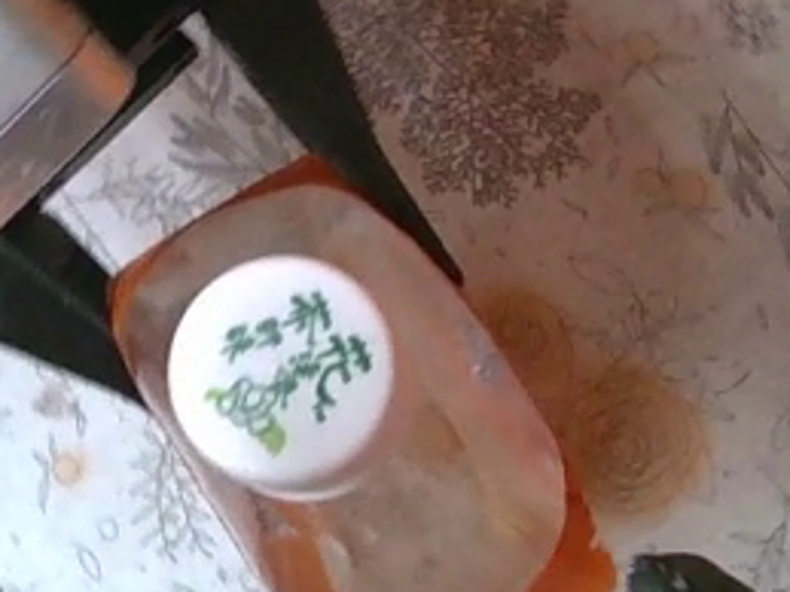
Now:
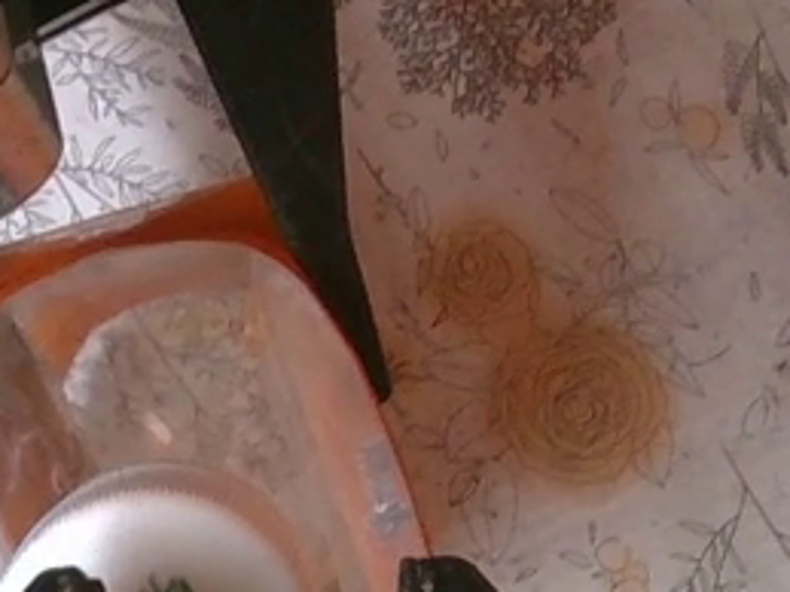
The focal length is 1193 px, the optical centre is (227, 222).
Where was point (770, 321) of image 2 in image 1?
[781, 346]
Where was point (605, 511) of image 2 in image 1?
[662, 533]
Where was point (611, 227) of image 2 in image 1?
[626, 283]
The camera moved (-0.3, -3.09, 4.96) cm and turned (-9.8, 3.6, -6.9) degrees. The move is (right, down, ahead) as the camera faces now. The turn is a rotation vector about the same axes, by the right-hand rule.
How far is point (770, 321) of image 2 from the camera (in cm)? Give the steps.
In image 1: (781, 346)
Lens distortion: small
Without the rotation = (781, 346) rotated by (9.8, -3.6, 6.9) degrees = (683, 200)
Shift in y = 200 - 321 = -121 px
Pixels from centre = 200 - 222 = -22 px
Depth = (focal length × move down - pixels from centre × move ahead) / shift = (1193 × (-3.09) - (-22) × 4.96) / (-121) = (-3686.37 - (-109.12)) / (-121) = -3577.25 / (-121) = 29.6 cm
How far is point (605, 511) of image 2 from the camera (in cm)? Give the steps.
In image 1: (662, 533)
Lens distortion: small
Without the rotation = (662, 533) rotated by (9.8, -3.6, 6.9) degrees = (540, 362)
Shift in y = 362 - 511 = -149 px
Pixels from centre = 362 - 222 = 140 px
Depth = (focal length × move down - pixels from centre × move ahead) / shift = (1193 × (-3.09) - 140 × 4.96) / (-149) = (-3686.37 - 694.4) / (-149) = -4380.77 / (-149) = 29.4 cm
